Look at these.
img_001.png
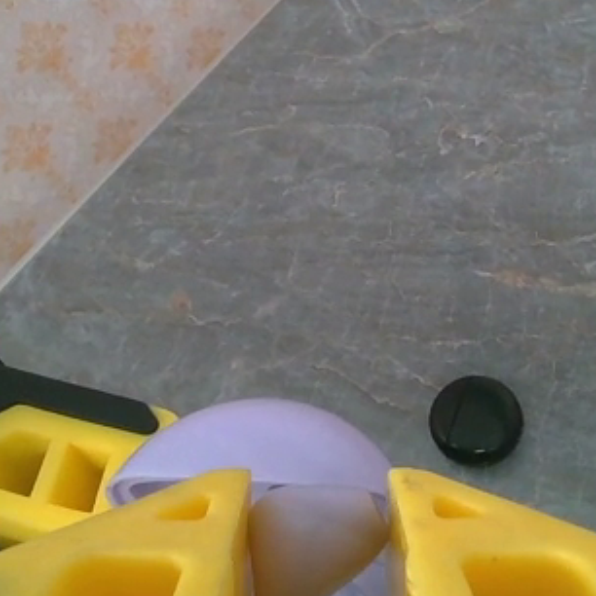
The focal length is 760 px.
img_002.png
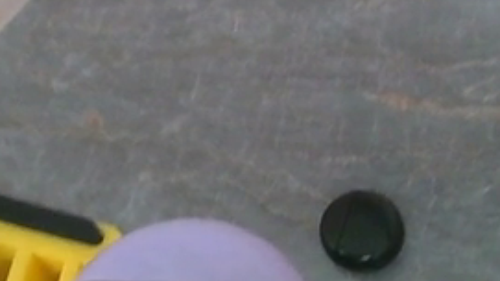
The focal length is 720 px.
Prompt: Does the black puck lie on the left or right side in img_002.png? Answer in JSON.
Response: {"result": "right"}

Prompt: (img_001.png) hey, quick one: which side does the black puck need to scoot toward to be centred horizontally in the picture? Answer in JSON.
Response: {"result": "left"}

